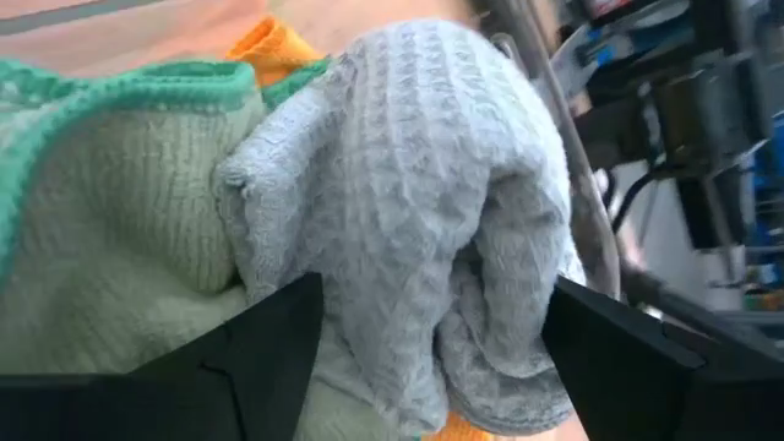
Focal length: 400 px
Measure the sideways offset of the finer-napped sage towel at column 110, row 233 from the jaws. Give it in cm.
left: 7.1 cm

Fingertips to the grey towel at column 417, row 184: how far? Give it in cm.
~4.1 cm

